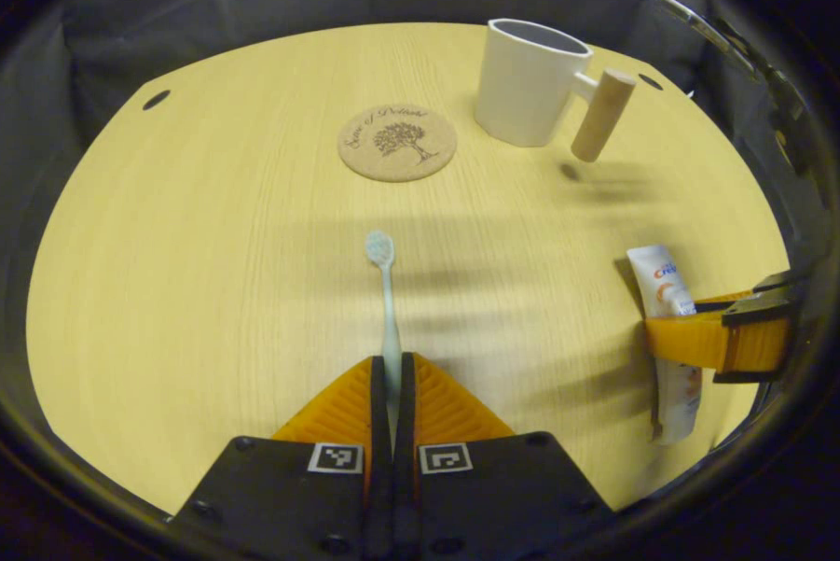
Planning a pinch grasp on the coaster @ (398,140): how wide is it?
Approx. 10.0 centimeters.
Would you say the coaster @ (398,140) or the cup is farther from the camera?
The coaster.
